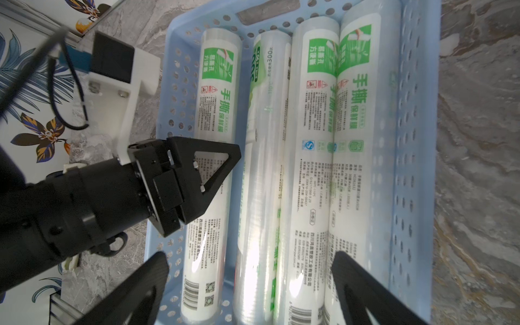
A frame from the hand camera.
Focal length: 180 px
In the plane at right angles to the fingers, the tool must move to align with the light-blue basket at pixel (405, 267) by 4.0 inches right and 1.0 inches down.
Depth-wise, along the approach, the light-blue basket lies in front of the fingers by 0.6 inches.
